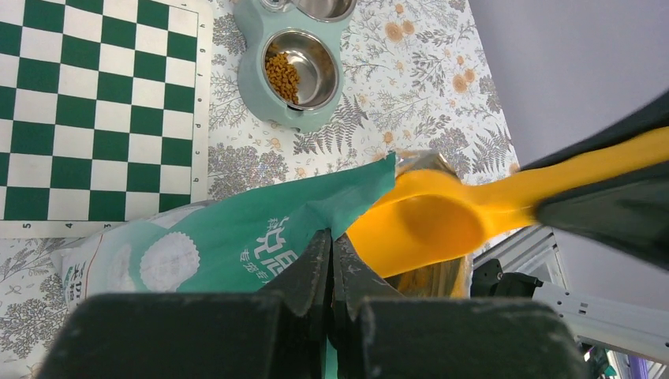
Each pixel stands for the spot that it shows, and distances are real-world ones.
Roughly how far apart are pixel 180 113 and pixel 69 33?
0.149 meters

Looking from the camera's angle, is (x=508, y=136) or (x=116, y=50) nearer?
(x=116, y=50)

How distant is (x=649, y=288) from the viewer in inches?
26.70

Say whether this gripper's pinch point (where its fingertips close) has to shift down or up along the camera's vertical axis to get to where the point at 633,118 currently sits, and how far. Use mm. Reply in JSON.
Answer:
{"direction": "up", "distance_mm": 56}

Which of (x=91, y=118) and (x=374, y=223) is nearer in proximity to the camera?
(x=374, y=223)

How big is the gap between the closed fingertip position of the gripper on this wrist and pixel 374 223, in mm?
61

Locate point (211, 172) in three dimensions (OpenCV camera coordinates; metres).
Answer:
(-0.171, -0.028, 0.466)

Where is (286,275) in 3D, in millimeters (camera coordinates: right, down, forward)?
(-13, 22, 92)

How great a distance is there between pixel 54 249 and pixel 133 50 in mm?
261

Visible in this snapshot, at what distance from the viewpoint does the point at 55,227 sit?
38.0 centimetres

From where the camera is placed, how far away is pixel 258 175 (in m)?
0.495

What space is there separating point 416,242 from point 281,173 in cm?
33.7

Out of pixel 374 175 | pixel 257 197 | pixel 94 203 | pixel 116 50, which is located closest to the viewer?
pixel 374 175

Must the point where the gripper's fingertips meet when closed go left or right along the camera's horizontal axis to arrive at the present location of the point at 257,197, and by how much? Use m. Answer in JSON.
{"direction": "left", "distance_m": 0.045}

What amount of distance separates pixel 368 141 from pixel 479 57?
0.375 m

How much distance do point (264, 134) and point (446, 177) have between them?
0.369 metres

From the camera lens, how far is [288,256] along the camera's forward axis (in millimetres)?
153

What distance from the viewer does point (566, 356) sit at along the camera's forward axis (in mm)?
30

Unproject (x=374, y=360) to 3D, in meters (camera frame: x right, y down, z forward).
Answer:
(0.003, 0.015, 0.031)

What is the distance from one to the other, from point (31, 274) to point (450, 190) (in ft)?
1.464

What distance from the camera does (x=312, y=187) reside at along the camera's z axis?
7.07 inches

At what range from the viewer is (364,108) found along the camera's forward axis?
595 millimetres

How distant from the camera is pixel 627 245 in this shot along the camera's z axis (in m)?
0.161

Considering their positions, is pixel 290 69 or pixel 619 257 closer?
pixel 290 69

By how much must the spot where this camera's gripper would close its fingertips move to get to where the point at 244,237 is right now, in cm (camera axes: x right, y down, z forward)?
(-4.8, 0.6, 3.8)

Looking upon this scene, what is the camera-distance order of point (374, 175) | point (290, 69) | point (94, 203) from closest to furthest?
point (374, 175)
point (94, 203)
point (290, 69)

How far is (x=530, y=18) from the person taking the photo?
69.2cm
